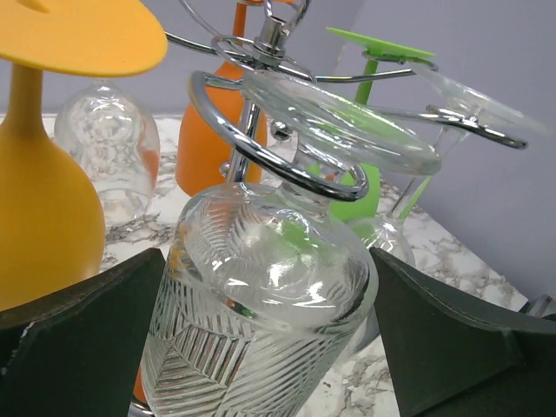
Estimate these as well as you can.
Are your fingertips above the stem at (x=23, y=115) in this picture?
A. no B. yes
A.
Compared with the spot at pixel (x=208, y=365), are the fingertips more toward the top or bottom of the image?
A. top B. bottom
A.
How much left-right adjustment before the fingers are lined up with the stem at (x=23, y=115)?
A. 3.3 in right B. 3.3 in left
B.
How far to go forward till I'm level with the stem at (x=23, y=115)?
0.8 in
